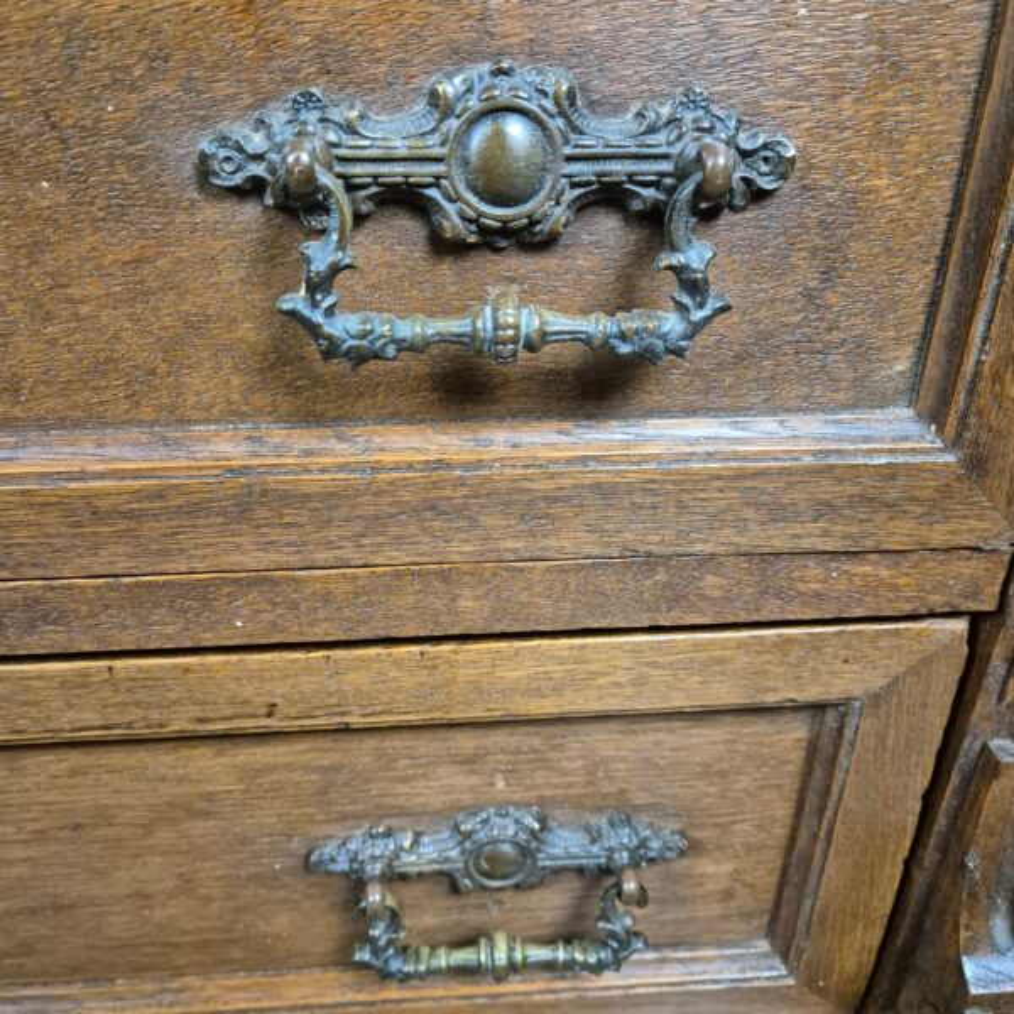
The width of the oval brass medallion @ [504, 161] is 0.025m.
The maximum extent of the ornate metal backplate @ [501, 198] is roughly 0.130m.
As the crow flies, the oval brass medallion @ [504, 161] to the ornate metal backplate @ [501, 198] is 0.009m.
